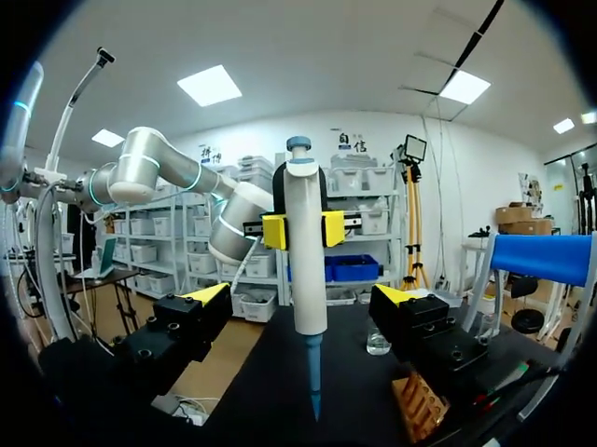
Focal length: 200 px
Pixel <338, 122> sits 240 centimetres from the camera.
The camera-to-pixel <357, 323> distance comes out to 52 centimetres.
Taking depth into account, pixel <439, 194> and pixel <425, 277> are 116 centimetres apart.
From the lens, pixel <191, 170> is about 52 centimetres away.
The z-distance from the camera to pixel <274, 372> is 31 centimetres.
